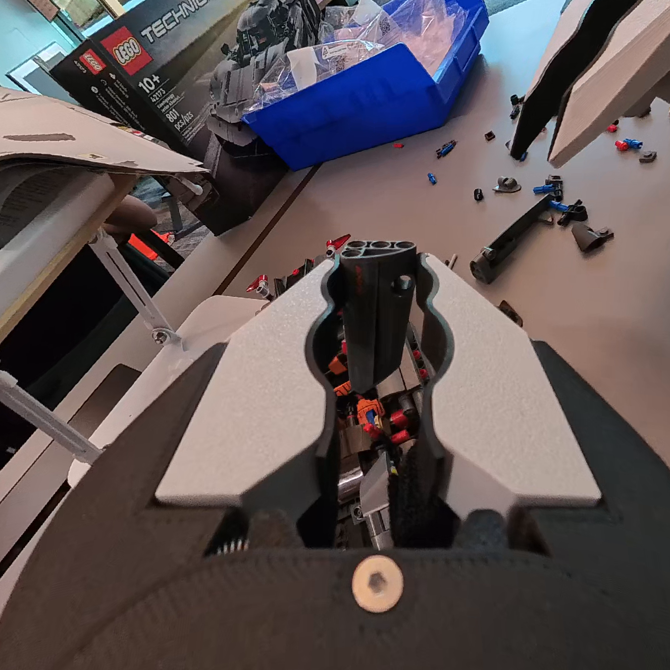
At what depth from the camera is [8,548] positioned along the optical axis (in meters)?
0.42

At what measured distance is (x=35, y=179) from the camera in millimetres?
312

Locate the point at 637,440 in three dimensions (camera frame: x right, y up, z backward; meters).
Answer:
(0.053, -0.018, -0.067)

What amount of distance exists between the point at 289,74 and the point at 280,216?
177 mm

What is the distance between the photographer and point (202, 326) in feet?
1.54

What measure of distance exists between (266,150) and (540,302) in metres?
0.51

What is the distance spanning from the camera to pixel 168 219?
3.63m

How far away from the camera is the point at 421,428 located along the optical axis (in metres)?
0.08

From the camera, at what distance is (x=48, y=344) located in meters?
1.14

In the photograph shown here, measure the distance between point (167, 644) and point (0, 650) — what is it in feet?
0.07

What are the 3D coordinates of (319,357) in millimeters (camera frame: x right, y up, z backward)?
(-3, -5, -102)

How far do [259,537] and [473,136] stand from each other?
440 millimetres

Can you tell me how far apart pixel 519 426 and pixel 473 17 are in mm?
598

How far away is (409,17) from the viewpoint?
19.42 inches

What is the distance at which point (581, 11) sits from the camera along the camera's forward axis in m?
0.15

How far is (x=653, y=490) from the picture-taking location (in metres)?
0.06

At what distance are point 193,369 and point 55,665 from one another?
1.90 inches

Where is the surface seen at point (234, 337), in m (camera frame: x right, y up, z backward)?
(-0.023, 0.001, -0.099)
